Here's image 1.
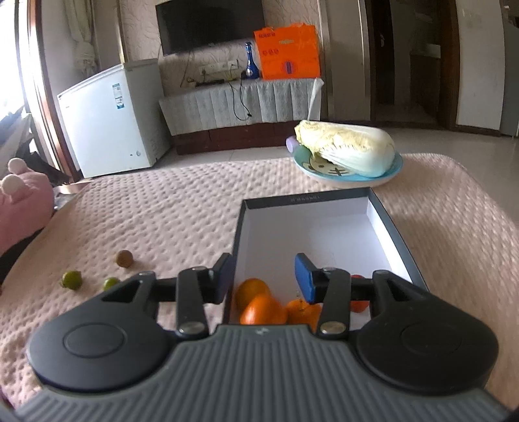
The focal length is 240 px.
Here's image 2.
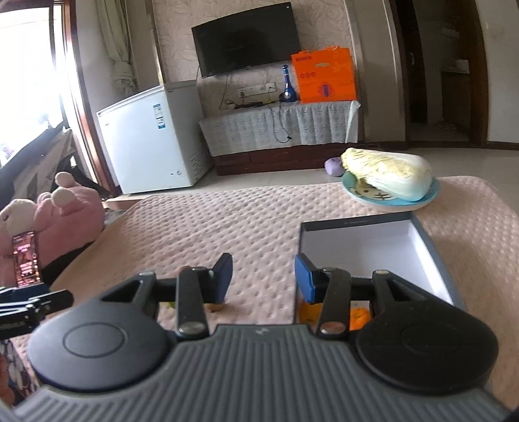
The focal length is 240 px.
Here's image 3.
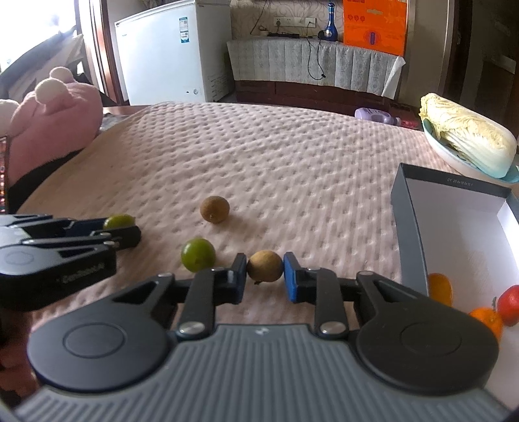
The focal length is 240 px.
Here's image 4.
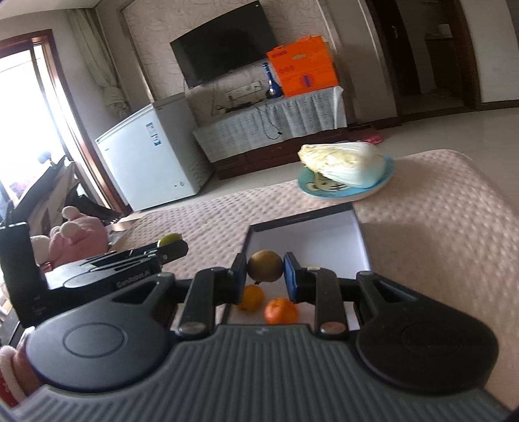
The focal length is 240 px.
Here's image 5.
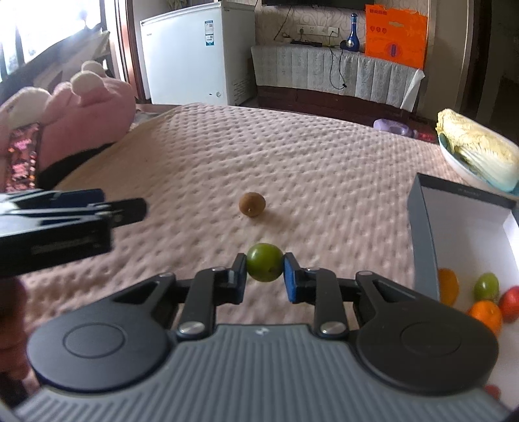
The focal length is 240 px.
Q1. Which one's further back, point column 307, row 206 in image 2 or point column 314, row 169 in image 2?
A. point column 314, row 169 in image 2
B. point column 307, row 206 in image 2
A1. A.

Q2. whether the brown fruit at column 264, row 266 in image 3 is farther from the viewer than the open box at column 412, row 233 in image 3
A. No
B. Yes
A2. A.

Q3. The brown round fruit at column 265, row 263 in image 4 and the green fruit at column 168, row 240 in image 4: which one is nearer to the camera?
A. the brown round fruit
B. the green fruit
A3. A.

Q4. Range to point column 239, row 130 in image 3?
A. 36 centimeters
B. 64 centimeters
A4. A.

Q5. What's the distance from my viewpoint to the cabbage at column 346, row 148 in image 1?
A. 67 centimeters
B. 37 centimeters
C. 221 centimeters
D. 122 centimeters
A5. B.

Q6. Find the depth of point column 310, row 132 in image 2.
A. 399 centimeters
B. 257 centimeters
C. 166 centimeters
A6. C.

